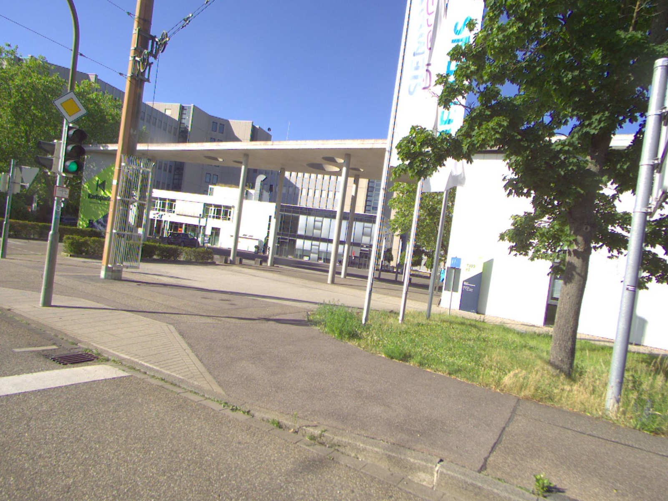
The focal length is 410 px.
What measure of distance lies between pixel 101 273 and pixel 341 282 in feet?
52.6

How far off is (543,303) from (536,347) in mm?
7308

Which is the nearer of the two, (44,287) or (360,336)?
(360,336)

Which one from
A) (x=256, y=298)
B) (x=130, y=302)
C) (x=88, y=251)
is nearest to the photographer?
(x=130, y=302)

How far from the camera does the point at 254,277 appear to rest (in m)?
22.9

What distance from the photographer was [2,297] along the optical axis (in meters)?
8.00

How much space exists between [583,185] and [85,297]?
10278 millimetres

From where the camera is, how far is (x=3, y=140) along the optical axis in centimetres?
3513

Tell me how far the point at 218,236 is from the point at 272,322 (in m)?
72.1

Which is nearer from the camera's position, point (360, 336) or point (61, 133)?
point (360, 336)

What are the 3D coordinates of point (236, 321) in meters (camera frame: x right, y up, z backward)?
(-1.94, -1.36, -8.15)

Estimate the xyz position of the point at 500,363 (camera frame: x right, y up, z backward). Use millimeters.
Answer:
(3361, -2205, -8252)

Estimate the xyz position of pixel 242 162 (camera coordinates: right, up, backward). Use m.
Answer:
(-7.27, 6.75, -33.08)

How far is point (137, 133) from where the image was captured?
39.5 feet

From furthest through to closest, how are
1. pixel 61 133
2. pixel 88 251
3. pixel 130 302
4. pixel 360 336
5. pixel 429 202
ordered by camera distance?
pixel 61 133 → pixel 429 202 → pixel 88 251 → pixel 130 302 → pixel 360 336

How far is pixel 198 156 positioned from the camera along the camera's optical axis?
33.4 m

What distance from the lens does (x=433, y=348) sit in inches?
336

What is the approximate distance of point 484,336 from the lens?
465 inches

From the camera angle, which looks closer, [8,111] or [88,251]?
[88,251]

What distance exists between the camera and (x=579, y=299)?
312 inches

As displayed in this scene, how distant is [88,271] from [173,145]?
20720mm

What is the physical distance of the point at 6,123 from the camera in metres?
36.0

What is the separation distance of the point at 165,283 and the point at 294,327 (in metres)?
7.05
